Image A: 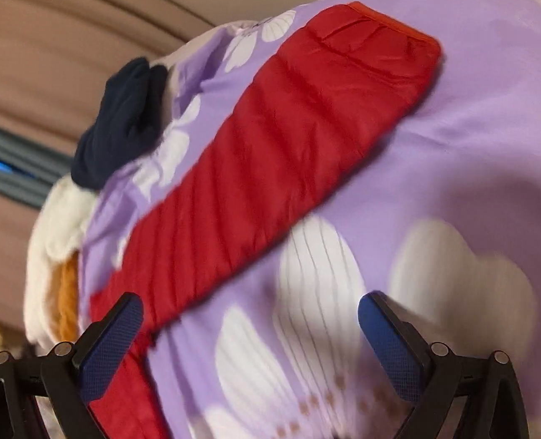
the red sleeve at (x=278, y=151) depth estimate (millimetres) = 161
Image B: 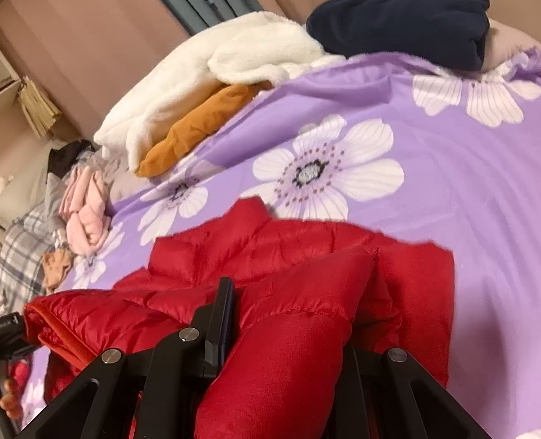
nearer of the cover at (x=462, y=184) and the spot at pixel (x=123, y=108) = cover at (x=462, y=184)
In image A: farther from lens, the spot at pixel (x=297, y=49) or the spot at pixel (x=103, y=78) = spot at pixel (x=103, y=78)
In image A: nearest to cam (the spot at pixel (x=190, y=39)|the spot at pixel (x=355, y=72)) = spot at pixel (x=355, y=72)
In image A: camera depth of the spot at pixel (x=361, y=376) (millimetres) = 100
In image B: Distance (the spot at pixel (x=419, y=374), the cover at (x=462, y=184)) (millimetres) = 201
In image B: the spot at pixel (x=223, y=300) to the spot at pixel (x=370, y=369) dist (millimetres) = 60
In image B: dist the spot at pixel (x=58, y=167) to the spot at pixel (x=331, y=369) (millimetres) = 1621
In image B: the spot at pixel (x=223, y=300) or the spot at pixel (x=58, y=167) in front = spot at pixel (x=223, y=300)
